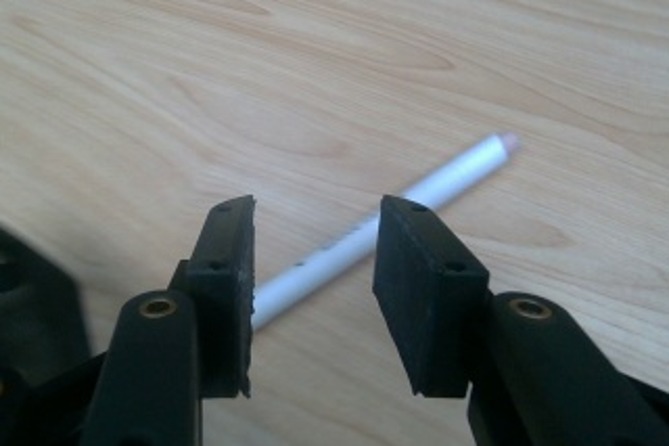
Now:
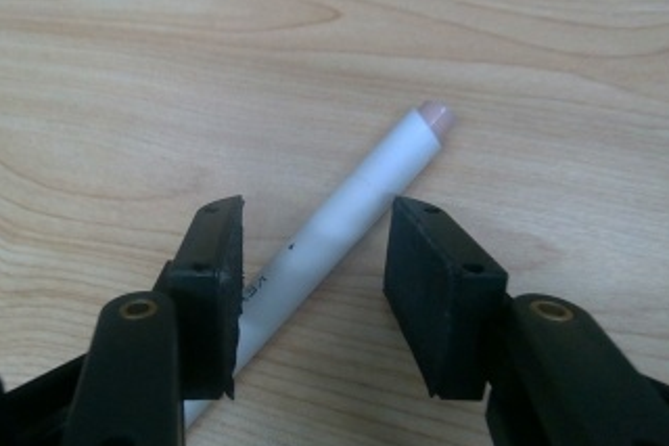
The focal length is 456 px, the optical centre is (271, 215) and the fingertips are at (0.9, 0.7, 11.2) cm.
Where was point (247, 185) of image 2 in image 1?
[373, 159]
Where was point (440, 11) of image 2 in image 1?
[523, 79]
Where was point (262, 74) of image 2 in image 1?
[394, 93]
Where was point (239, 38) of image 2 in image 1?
[381, 67]
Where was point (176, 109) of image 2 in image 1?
[330, 103]
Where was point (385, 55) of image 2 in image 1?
[480, 99]
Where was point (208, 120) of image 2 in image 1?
[351, 114]
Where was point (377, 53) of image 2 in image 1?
[475, 97]
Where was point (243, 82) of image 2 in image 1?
[379, 95]
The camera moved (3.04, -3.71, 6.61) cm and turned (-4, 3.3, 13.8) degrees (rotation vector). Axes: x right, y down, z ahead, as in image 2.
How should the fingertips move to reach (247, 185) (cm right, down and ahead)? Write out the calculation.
In image 1: (373, 159)
Lens distortion: small
Corrected for the turn = (373, 159) rotated by (4, -3.3, -13.8) degrees = (327, 108)
Parallax in x = 327 - 247 = 80 px
Pixels from centre = 327 - 271 = 56 px
Depth = (focal length * move right - pixels from centre * move ahead) / parallax = (456 * 3.04 - 56 * 6.61) / 80 = (1386.24 - 370.16) / 80 = 1016.08 / 80 = 12.7 cm
Right of the camera = (x - centre x) * depth / focal length = (247 - 271) * 12.7 / 456 = -0.7 cm
Down from the camera = (y - centre y) * depth / focal length = (185 - 215) * 12.7 / 456 = -0.8 cm
From the fingertips = (right, down, depth) - fingertips = (-0.7, -0.8, 12.7) - (0.9, 0.7, 11.2) = (-1.6, -1.5, 1.5) cm
Between the fingers? no
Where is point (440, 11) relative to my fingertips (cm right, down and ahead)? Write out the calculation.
In image 1: (523, 79)
Lens distortion: small, but the parallax is too slight for a reliable depth
Estimated depth: about 13.6 cm
Right of the camera = (x - centre x) * depth / focal length = (440 - 271) * 13.6 / 456 = 5.0 cm
Down from the camera = (y - centre y) * depth / focal length = (11 - 215) * 13.6 / 456 = -6.1 cm
From the fingertips = (right, down, depth) - fingertips = (5.0, -6.1, 13.6) - (0.9, 0.7, 11.2) = (4.1, -6.8, 2.4) cm
Between the fingers? no
